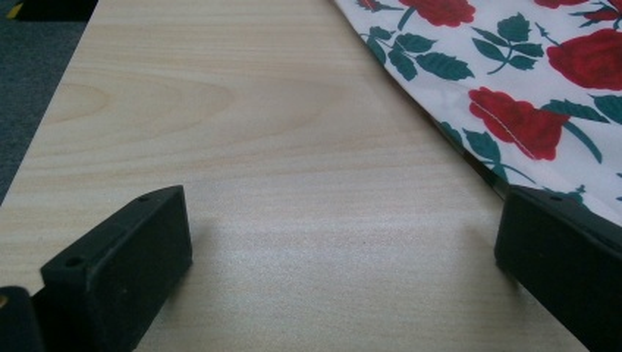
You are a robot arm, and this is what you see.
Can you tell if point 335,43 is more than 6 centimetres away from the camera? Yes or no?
Yes
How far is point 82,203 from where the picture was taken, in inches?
4.0
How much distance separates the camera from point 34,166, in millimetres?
109
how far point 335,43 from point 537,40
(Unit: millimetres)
89
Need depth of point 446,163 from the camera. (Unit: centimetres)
11.0
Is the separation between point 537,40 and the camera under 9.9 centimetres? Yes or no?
No
